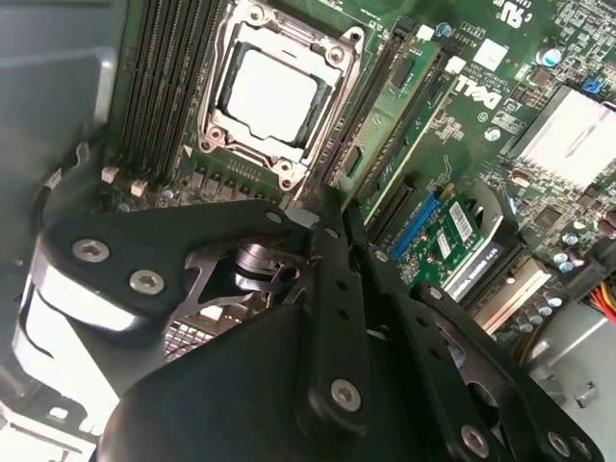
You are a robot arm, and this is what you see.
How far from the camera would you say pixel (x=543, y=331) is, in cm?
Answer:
27
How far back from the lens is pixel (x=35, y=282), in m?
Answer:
0.07
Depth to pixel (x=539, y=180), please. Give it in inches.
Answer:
9
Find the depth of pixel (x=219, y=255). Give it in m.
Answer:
0.10
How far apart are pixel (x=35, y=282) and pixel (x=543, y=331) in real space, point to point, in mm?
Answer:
305
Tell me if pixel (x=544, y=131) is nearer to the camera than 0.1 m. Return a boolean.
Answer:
False
